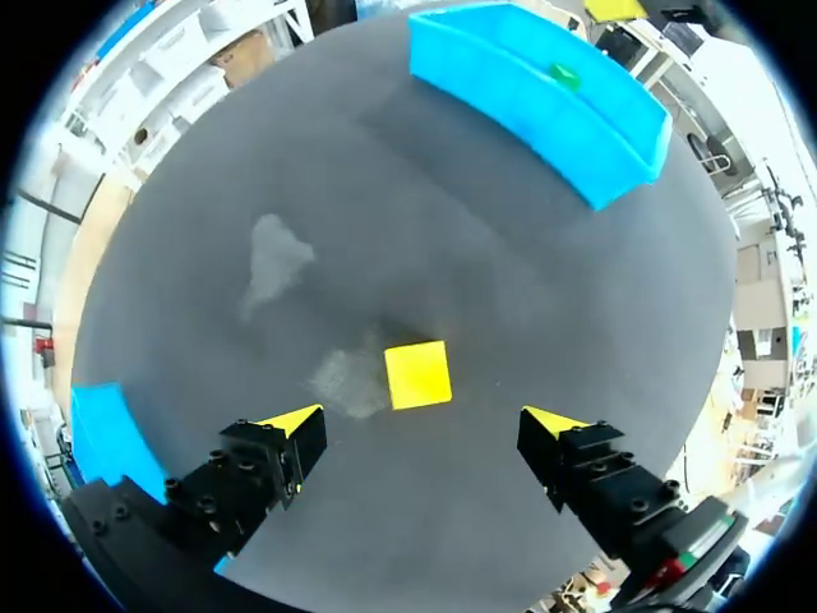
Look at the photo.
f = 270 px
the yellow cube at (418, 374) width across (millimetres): 31
